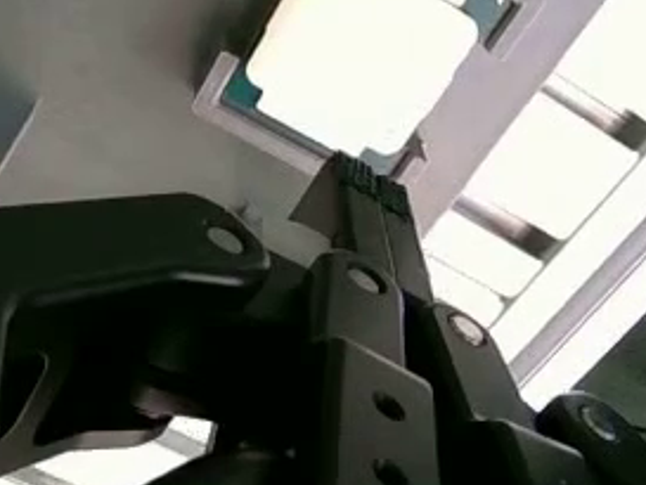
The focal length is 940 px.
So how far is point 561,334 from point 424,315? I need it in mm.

166 millimetres

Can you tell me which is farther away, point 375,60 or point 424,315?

point 375,60

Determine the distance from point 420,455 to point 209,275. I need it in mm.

33 millimetres

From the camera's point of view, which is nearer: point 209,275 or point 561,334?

point 209,275

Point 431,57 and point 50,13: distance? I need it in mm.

92 millimetres

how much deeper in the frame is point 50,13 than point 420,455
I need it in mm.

133 millimetres

